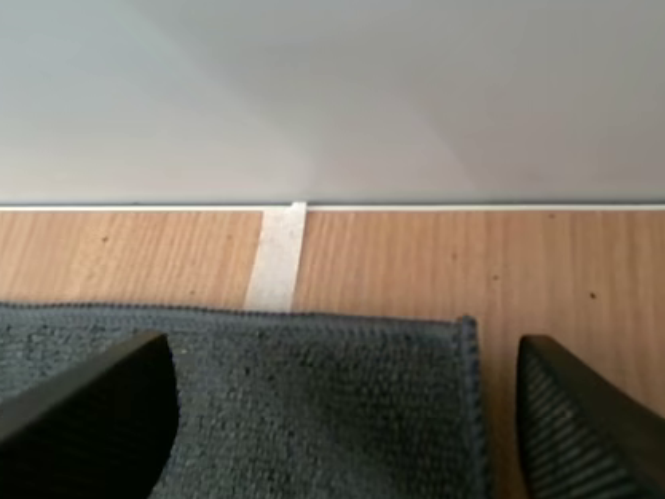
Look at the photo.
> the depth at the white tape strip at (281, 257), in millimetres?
It's roughly 144 mm from the lens.
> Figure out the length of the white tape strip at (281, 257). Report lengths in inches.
About 1 in, I think.
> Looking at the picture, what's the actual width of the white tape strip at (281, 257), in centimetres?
Probably around 1 cm.
